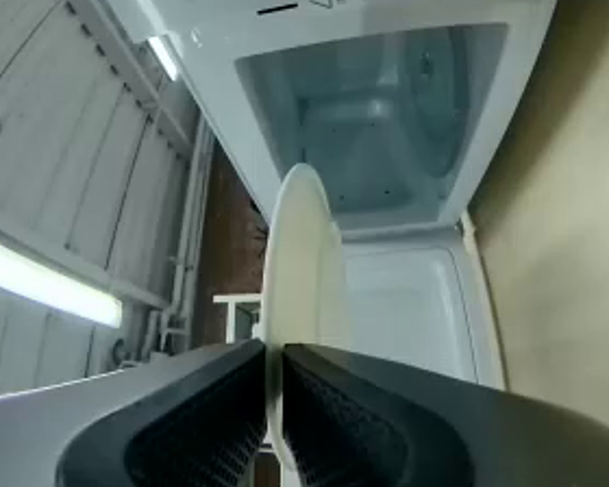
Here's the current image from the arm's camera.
**Estimate the real-world distance between the point at (x=112, y=290) and the point at (x=253, y=164). Measure in cm. Return JSON.**
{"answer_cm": 240}

**How much more distant from the viewpoint is the point at (x=112, y=290) than the point at (x=33, y=314)? Measure in cm. Return JSON.**
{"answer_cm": 55}

**Who is nearer to the camera, the point at (x=11, y=70) or the point at (x=470, y=268)? Return JSON.**
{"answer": "point at (x=470, y=268)"}

**Depth reading at the point at (x=27, y=331)? Measure in cm. Return JSON.**
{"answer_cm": 162}

**Between the point at (x=253, y=164) and the point at (x=127, y=275), which is further from where the shot was taken? Return JSON.**
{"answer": "point at (x=127, y=275)"}

**If I drew a straight line from the point at (x=33, y=314) to the point at (x=127, y=275), how long would it be? Measure in cm. Return JSON.**
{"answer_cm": 92}

**Work out how far the point at (x=470, y=268) is from the point at (x=11, y=70). Measure in cm. Return JSON.**
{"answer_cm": 268}

